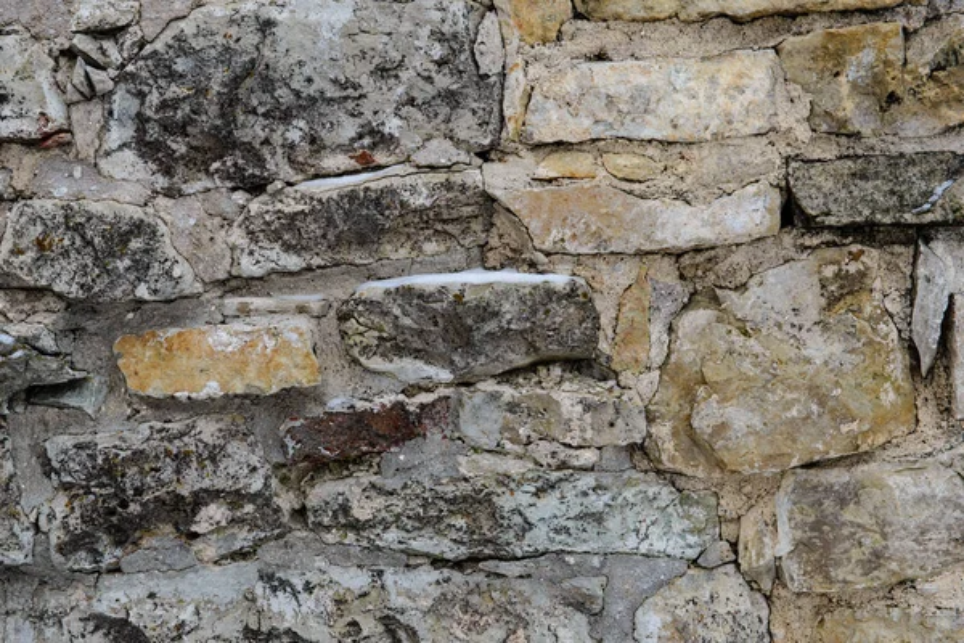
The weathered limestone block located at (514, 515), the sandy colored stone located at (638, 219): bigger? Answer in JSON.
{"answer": "weathered limestone block"}
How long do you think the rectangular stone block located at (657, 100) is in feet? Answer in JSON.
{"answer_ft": 0.8}
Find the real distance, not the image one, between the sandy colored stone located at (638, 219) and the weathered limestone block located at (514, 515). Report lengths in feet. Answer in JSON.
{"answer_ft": 1.1}
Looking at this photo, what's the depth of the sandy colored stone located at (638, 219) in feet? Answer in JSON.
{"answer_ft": 4.7}
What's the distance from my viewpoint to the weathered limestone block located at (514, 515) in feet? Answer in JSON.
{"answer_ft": 4.9}
